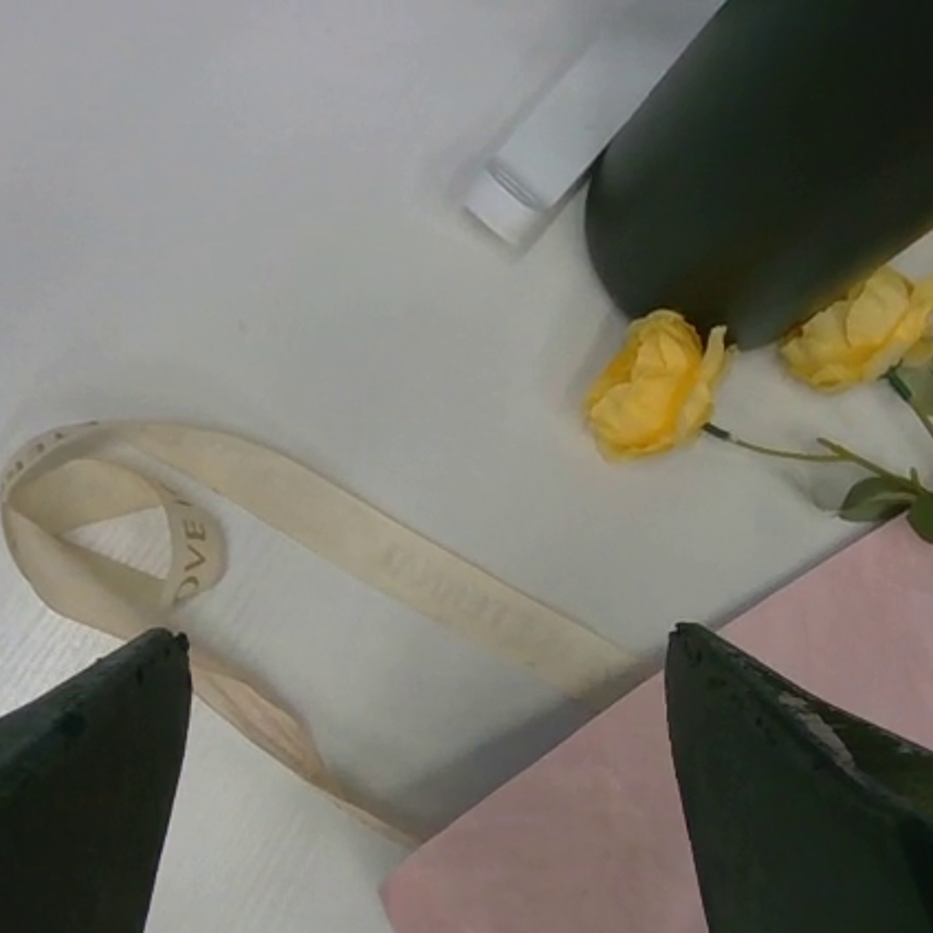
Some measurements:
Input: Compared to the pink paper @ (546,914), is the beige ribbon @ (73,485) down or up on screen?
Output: up
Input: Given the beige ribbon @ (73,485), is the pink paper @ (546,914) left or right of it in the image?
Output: right
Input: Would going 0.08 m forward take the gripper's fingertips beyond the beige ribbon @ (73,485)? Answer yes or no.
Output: no
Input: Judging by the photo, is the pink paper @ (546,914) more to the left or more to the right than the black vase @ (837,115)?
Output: left
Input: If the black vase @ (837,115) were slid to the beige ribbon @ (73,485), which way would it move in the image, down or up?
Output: down
